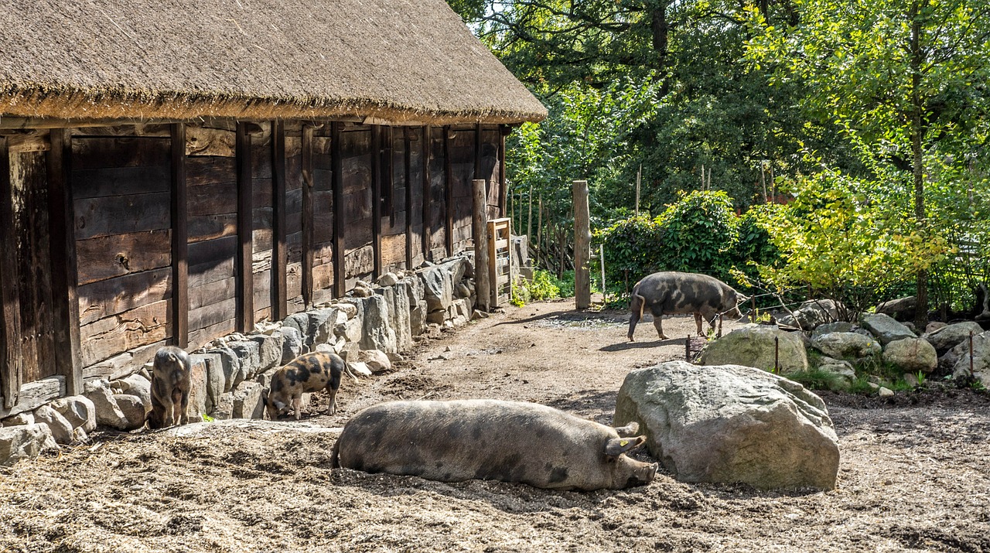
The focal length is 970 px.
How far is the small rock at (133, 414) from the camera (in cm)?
665.6
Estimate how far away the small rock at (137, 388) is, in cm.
678.5
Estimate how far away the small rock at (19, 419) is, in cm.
593.0
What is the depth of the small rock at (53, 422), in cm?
607.4
